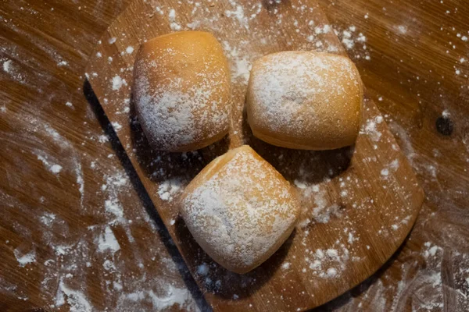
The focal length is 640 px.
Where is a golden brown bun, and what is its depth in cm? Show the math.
Pixel: (240, 209)
Edge pixels: (232, 150), (246, 271)
Size in the image = sqrt((246 - 232)^2 + (271 - 150)^2) = 122 px
Actual size ≈ 8.2 cm
Depth = focal length * actual size / size in the image = 640 * 8.2 / 122 = 43.0 cm
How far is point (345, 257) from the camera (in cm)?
46.5
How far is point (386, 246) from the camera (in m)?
0.465
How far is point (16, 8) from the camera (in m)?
0.485
